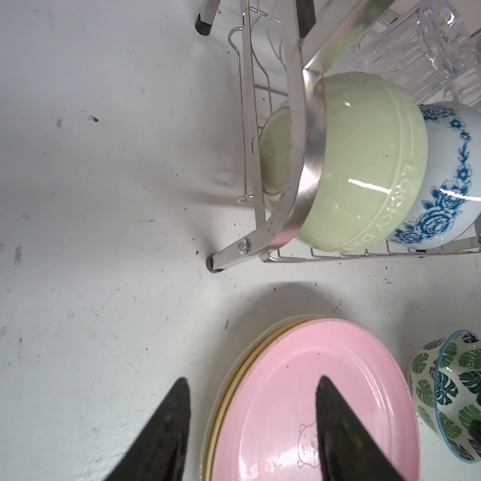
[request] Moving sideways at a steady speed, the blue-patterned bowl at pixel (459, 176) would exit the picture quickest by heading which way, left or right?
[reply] right
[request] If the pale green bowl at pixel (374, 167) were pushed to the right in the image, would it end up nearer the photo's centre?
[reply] no
